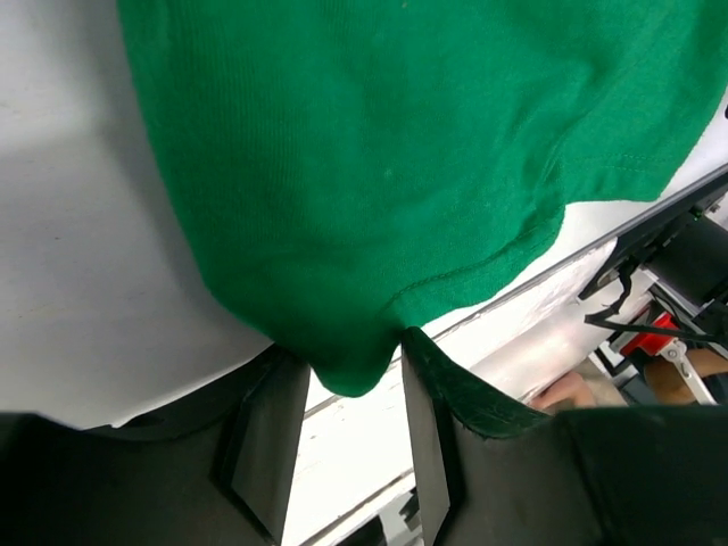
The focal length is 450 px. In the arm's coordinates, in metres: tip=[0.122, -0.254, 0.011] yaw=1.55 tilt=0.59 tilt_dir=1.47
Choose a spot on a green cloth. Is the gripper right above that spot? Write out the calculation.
Green cloth: pixel (370, 159)
Where the gripper would land: (349, 327)
Offset right in the image: about 0.002 m
Offset up in the image: about 0.074 m
Image right, in the arm's axes = (cos(yaw), sin(yaw)) = (cos(1.55), sin(1.55)) = (0.021, 1.000)
Image up, in the arm's axes = (-sin(yaw), cos(yaw)) = (-1.000, 0.021)
Move = offset right * image right + offset up * image up = 0.002 * (0.021, 1.000) + 0.074 * (-1.000, 0.021) = (-0.074, 0.004) m
New position = tip + move = (0.122, -0.254) + (-0.074, 0.004) = (0.048, -0.250) m
Length of the move = sqrt((-0.074)^2 + 0.004^2) = 0.074 m
Lined up (within 0.02 m)? 0.074 >= 0.02, so no
